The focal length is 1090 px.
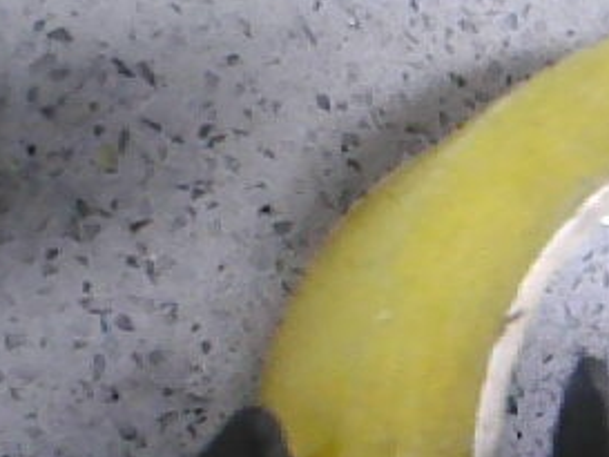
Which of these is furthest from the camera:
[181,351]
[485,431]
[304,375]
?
[181,351]

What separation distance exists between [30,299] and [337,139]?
48 millimetres

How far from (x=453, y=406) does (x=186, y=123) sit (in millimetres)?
68

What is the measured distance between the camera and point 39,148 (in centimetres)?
15.4

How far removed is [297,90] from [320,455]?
0.213 feet

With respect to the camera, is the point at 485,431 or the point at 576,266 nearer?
the point at 485,431

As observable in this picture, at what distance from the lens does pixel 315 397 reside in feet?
0.41

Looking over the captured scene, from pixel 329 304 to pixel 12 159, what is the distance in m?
0.05

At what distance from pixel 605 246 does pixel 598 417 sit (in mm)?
63

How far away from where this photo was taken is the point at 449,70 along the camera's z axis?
0.555ft

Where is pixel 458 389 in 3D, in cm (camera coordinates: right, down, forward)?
(1.5, 1.6, 10.9)

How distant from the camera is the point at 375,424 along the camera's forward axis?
0.11 m

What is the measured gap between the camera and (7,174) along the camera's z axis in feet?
0.50

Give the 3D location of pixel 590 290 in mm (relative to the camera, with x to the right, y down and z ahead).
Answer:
(45, 10, 168)

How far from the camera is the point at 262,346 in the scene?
156 mm

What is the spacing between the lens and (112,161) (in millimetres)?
156

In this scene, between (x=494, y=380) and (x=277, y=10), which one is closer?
(x=494, y=380)

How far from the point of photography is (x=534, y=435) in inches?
6.38

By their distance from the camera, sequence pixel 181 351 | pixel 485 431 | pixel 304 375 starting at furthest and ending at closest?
pixel 181 351
pixel 304 375
pixel 485 431

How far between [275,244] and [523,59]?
0.166 feet

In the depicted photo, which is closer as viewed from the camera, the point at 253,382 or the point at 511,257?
the point at 511,257

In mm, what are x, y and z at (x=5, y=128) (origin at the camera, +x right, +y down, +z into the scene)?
(-39, -13, 153)

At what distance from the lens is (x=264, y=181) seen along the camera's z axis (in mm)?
160
